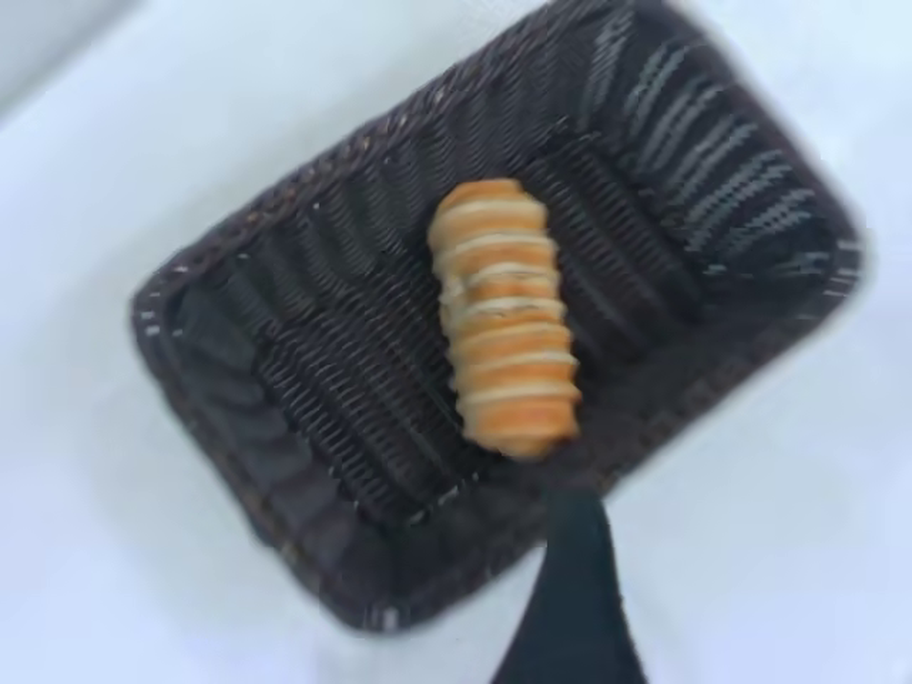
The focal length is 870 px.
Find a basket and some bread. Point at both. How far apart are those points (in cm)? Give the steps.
Basket: pixel (287, 385), depth ≈ 50.3 cm
Bread: pixel (506, 337), depth ≈ 46.0 cm
Difference across the image ≈ 12.7 cm
Depth difference = 50.3 − 46.0 = 4.3 cm
Total distance = √(difference across the image² + depth difference²) = √(12.7² + 4.3²) = 13.4 cm
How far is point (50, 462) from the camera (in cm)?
46.9
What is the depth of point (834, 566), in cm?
50.3
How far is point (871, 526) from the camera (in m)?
0.511
